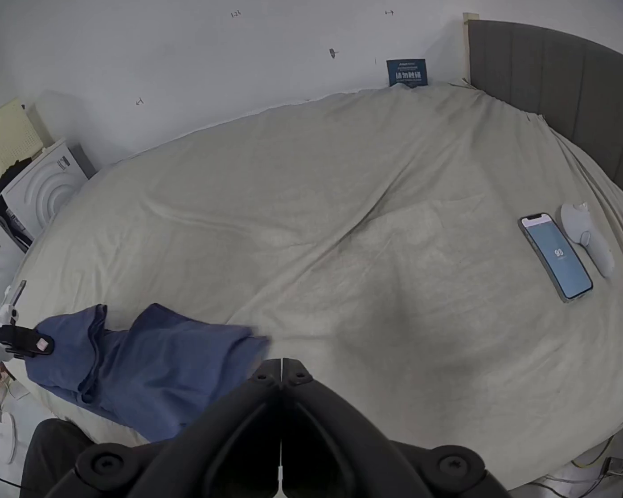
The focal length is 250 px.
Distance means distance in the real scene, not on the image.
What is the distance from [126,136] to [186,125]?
17.14 inches

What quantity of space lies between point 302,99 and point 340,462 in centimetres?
122.3

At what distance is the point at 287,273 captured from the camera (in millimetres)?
333

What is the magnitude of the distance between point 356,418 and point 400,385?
186 millimetres

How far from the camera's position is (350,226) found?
1.203ft

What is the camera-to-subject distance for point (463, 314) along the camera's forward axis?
0.809 ft

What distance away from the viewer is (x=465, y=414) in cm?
17.9

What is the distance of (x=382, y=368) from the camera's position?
0.23 m

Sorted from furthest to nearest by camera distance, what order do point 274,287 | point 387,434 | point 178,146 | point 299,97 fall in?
point 299,97, point 178,146, point 274,287, point 387,434

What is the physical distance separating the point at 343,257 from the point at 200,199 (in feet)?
1.15

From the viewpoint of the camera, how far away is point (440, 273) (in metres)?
0.29

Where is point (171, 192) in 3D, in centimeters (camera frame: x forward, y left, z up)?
(56.6, 35.1, 14.6)

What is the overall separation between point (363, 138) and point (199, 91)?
93.0 cm

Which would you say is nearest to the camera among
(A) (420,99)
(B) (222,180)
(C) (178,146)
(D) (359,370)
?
(D) (359,370)

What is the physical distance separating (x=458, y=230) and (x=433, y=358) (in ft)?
0.61

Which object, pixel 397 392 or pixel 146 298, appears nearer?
pixel 397 392

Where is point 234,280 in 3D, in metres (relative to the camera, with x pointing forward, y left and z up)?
(0.342, 0.107, -0.044)

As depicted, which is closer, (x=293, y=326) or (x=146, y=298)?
(x=293, y=326)

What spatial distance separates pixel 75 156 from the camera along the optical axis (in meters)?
1.17

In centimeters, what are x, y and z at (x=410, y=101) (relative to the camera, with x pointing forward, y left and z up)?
(68.8, -32.5, 46.6)

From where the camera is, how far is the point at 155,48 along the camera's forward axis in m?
0.79

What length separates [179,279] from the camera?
1.186ft

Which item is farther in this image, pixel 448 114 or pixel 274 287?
pixel 448 114
